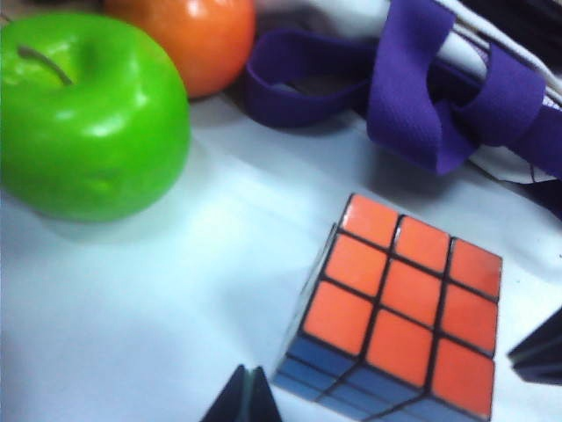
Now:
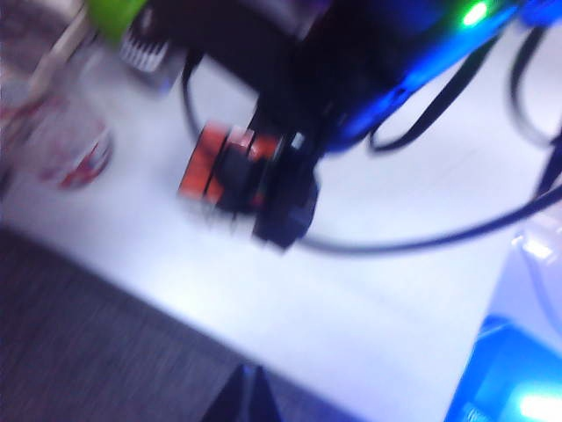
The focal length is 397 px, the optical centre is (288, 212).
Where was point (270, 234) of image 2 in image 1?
moved
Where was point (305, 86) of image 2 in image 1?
moved
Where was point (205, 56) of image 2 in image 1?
moved
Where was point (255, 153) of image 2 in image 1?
moved
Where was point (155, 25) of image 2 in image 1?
moved
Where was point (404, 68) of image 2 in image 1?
moved
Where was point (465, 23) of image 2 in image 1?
moved
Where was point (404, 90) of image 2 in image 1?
moved
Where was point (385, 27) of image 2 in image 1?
moved
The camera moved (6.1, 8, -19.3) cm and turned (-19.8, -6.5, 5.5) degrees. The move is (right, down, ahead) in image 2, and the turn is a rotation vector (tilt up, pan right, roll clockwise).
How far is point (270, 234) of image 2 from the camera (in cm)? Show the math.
In image 1: it moved, so can't triangulate
Estimated depth ≈ 19.5 cm
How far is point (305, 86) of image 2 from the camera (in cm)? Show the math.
In image 1: it moved, so can't triangulate
Estimated depth ≈ 19.4 cm
